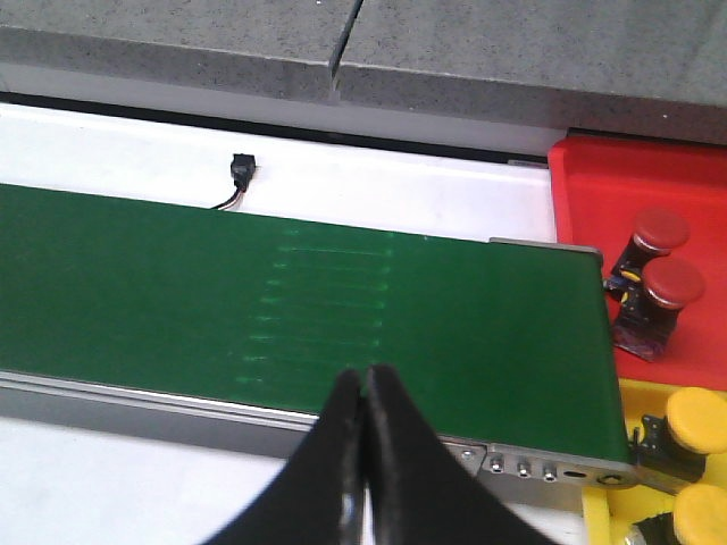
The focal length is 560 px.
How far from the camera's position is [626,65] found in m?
0.505

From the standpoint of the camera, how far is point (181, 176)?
0.541 meters

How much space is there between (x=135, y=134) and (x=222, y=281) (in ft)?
0.941

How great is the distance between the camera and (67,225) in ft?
1.324

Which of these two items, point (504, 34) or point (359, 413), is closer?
point (359, 413)

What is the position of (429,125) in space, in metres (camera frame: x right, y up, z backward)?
(0.068, 0.131, -0.546)

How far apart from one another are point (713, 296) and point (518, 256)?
19.2 cm

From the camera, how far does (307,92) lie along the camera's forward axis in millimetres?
522

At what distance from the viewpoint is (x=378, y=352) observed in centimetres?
34.1

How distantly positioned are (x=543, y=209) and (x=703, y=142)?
145 millimetres

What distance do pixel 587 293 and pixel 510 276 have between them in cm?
5.1

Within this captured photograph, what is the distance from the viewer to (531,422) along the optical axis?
1.031ft

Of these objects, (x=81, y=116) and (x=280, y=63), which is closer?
(x=280, y=63)

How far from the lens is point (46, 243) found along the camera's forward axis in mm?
393

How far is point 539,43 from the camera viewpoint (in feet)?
1.730

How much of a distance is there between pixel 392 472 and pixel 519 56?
505 millimetres

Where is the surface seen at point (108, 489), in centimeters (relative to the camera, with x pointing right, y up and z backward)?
(-15.9, -14.5, -35.6)

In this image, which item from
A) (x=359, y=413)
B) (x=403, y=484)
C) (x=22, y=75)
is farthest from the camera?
(x=22, y=75)

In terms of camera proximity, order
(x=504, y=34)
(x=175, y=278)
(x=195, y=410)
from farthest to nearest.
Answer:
(x=504, y=34)
(x=175, y=278)
(x=195, y=410)

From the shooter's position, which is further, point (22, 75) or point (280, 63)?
point (22, 75)

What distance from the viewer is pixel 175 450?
372 millimetres

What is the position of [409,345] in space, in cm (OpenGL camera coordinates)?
(3.0, -5.3, -34.4)

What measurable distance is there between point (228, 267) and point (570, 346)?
0.744ft
